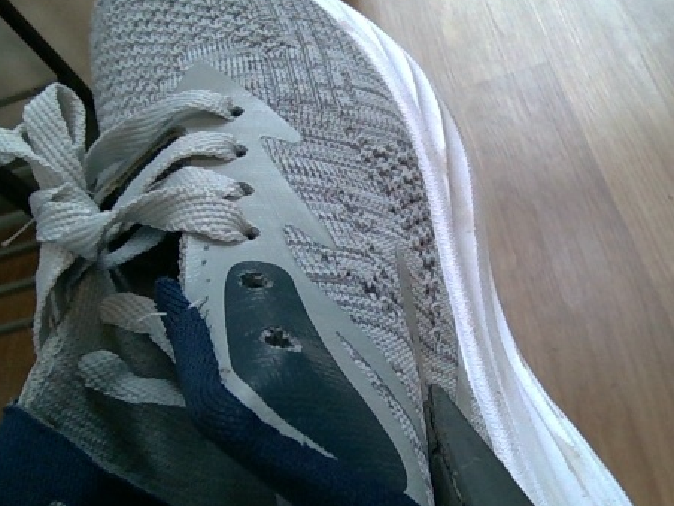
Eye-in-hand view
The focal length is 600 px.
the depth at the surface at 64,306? In this image, the depth of the surface at 64,306 is roughly 4.0 in.
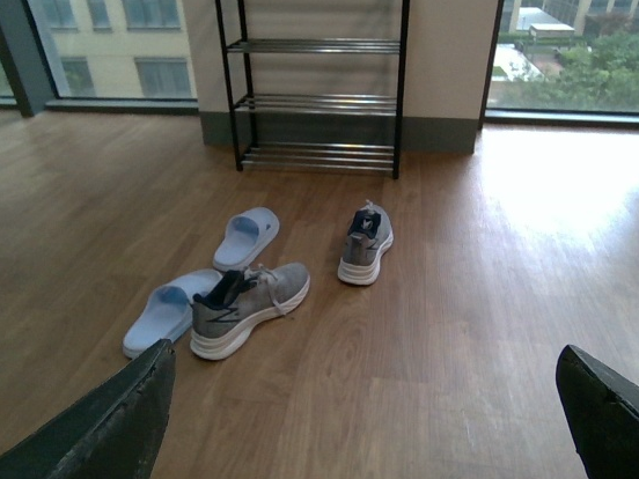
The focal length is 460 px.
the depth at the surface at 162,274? In this image, the depth of the surface at 162,274 is roughly 40.3 in.
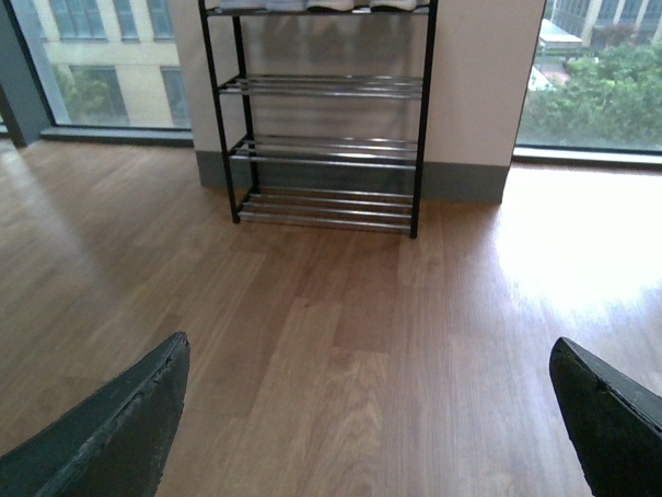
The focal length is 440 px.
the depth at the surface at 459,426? In this image, the depth of the surface at 459,426 is roughly 26.8 in.
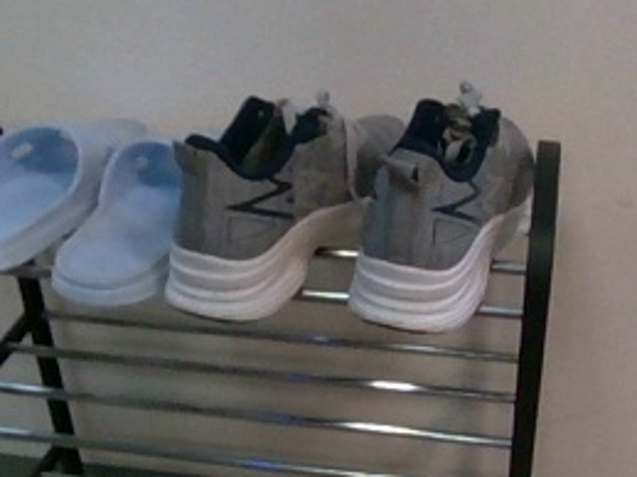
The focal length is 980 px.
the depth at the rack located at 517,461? In this image, the depth of the rack located at 517,461 is roughly 27.1 in.
